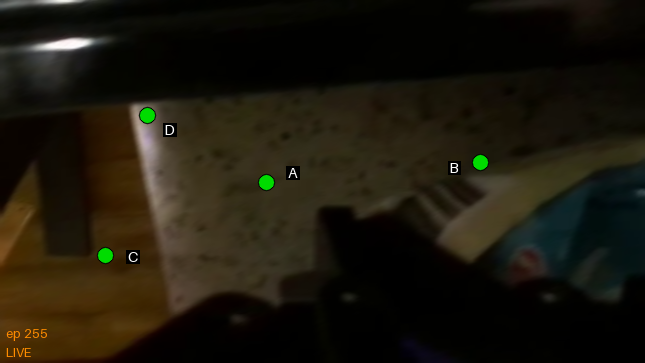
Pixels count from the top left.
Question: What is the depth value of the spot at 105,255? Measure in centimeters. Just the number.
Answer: 130.7

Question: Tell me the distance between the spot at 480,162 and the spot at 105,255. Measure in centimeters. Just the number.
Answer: 116.1

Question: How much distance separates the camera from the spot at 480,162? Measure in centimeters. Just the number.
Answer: 23.2

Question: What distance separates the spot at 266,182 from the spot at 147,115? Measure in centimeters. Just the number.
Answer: 4.0

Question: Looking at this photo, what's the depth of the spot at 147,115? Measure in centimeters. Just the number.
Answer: 22.2

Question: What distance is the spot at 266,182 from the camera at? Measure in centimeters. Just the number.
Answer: 23.2

